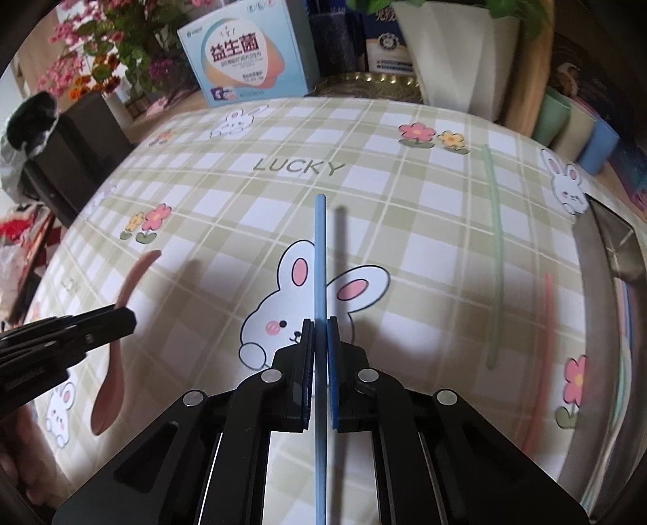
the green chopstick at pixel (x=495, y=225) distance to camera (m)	0.158
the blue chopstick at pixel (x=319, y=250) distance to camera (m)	0.149
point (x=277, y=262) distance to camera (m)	0.171
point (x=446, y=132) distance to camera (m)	0.225
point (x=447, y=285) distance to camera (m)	0.143
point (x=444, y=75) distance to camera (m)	0.213
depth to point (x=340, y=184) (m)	0.202
